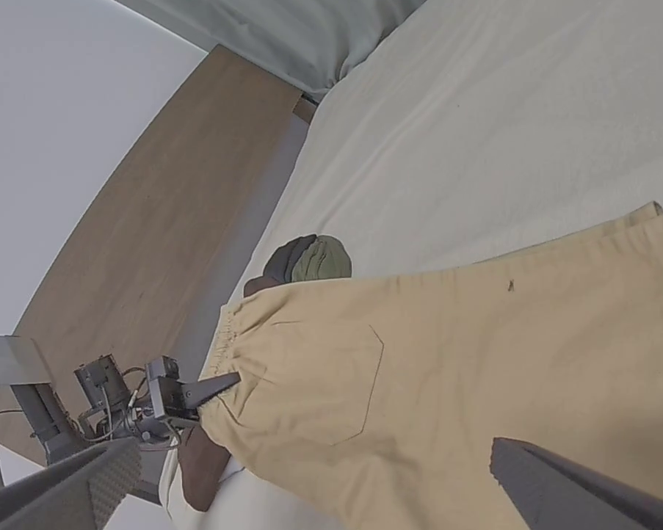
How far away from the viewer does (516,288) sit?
277 millimetres

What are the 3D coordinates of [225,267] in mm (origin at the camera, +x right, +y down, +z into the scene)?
(-316, 8, 1106)

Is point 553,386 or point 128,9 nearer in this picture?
point 553,386

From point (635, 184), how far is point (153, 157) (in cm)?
117.9

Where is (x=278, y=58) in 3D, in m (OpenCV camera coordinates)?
(-0.197, -0.788, 1.332)

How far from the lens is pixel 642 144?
24.0cm

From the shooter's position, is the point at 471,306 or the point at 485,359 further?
the point at 471,306

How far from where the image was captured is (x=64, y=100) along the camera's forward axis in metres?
1.000

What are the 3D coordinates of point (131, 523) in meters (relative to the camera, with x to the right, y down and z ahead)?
(-0.496, 0.657, 0.779)

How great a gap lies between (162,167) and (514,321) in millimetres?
1107

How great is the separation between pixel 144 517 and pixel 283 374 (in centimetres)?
78.7

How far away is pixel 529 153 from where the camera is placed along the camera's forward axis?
35.1 centimetres

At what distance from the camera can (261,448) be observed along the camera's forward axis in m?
0.363

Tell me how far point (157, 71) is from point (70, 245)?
0.717m

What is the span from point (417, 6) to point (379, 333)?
113.7cm

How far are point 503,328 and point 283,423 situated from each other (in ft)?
0.752

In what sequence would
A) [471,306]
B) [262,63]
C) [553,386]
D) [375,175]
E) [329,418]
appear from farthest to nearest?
[262,63]
[375,175]
[329,418]
[471,306]
[553,386]

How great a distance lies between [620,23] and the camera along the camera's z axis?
29.8 centimetres

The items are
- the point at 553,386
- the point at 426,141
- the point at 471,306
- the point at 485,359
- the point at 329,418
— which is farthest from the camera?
the point at 426,141

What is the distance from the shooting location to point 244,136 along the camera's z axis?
126.1cm

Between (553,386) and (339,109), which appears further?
(339,109)

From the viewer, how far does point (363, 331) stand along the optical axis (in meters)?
0.375

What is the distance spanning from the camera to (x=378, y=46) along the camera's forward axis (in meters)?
1.166
